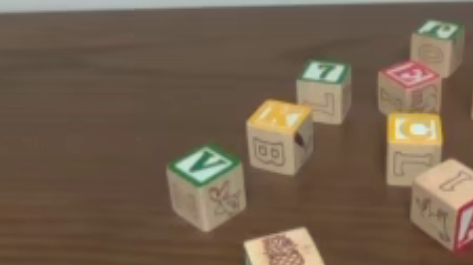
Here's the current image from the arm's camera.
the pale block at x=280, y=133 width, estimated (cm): 3.7
